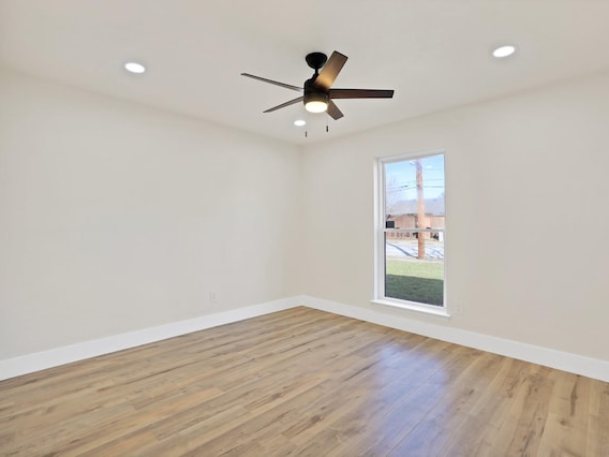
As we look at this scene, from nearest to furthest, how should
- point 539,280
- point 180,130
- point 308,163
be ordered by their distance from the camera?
point 539,280 < point 180,130 < point 308,163

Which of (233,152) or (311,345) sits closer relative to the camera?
(311,345)

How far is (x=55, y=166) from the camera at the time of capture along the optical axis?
316cm

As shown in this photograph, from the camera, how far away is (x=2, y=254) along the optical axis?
2905mm

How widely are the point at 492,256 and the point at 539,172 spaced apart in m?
0.94

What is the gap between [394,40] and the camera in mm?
2364

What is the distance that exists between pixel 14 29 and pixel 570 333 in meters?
5.02

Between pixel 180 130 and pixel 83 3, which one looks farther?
pixel 180 130

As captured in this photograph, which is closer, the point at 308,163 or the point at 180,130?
the point at 180,130

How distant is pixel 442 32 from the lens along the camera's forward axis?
89.0 inches

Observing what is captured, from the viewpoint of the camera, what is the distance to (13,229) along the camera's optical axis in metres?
2.95

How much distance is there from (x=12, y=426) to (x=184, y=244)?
2.20 meters

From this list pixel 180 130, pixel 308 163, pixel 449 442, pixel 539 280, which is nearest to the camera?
pixel 449 442

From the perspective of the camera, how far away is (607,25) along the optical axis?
6.96 ft

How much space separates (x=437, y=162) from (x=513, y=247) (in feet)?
4.19

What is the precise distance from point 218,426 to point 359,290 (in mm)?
2834

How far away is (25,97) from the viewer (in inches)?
119

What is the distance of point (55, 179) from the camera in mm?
3156

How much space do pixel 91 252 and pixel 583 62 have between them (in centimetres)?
474

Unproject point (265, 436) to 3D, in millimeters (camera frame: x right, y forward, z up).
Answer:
(-240, 2058, -1294)

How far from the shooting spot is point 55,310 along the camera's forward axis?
3.16 meters

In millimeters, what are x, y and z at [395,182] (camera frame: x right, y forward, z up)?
(1231, 4398, 615)

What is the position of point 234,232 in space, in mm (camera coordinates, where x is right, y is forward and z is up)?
(-956, 4551, -52)
